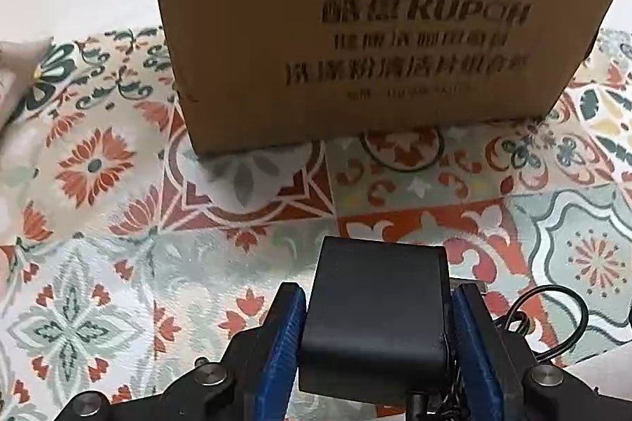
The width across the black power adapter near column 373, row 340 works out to 37 millimetres.
